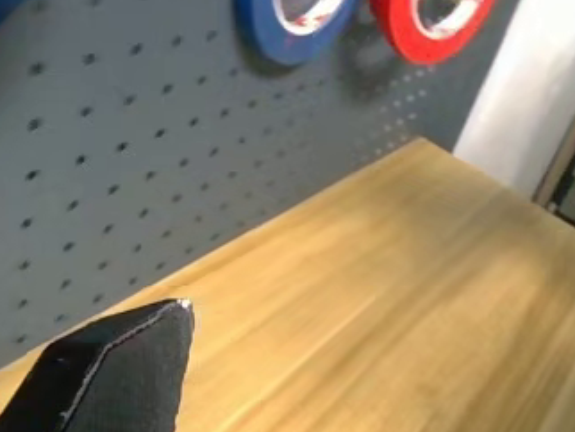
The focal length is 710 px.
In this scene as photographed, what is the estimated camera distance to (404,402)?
0.404 meters

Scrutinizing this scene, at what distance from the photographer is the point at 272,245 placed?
1.597 ft

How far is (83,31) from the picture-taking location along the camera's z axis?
288 millimetres

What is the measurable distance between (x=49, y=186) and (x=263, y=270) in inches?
6.91

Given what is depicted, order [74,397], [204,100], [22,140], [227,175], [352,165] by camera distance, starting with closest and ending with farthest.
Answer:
1. [74,397]
2. [22,140]
3. [204,100]
4. [227,175]
5. [352,165]

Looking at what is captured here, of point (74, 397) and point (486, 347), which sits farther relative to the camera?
point (486, 347)

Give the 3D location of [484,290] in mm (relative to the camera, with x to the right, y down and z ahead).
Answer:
(150, 57, 521)

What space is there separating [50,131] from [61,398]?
0.816 feet

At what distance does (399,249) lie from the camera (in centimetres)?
52.8

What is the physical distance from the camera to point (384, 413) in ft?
1.292

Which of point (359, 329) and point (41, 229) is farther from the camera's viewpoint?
point (359, 329)

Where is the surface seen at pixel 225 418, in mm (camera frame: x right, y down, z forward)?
(-32, 105, 362)

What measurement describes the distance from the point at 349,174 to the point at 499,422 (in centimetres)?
25.3

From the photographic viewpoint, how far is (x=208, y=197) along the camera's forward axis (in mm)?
426

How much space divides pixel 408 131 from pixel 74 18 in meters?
0.418

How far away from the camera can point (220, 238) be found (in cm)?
46.3

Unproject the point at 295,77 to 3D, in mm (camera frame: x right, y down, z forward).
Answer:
(5, -84, 436)

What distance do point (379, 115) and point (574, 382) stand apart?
0.260m

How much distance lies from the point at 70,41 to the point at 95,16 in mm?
14

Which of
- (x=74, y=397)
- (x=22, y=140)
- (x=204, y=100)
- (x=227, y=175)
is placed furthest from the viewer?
(x=227, y=175)

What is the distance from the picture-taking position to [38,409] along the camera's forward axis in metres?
0.071

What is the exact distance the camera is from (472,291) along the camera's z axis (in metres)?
0.514

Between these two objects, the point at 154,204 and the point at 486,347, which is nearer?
the point at 154,204
